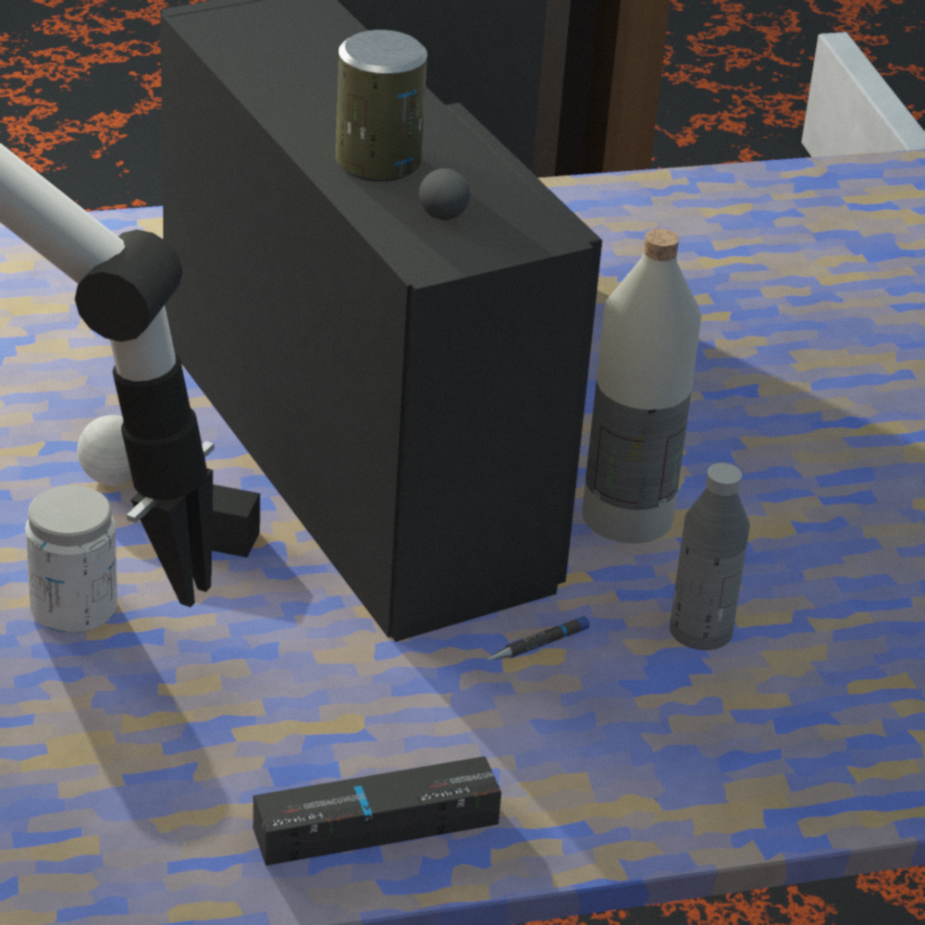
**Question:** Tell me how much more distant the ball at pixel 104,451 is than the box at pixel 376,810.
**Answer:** 0.34 meters

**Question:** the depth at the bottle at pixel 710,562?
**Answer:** 2.22 meters

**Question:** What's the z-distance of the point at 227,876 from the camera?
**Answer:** 2.02 meters

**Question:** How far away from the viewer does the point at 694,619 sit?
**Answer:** 2.26 meters

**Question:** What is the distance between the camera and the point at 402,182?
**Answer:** 2.17 meters

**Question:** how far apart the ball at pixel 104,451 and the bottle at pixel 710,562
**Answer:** 0.58 meters

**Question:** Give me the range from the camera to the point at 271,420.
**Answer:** 2.39 meters

